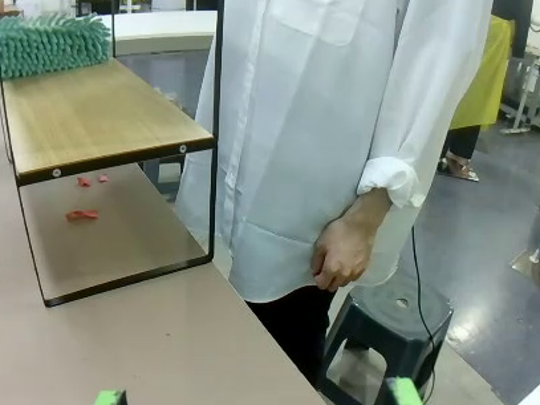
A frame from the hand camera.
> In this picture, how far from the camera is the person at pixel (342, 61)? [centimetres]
approx. 61.0cm
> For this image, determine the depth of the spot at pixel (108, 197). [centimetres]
approx. 68.4cm
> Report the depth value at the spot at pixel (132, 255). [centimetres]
approx. 57.3cm
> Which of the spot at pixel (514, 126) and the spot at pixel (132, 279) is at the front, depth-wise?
the spot at pixel (132, 279)
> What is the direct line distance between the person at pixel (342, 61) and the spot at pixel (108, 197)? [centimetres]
approx. 38.7cm
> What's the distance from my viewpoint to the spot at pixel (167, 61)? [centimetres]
approx. 439.0cm
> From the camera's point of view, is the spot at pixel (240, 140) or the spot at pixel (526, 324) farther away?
the spot at pixel (526, 324)
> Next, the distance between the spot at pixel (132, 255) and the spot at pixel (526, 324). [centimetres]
approx. 189.1cm
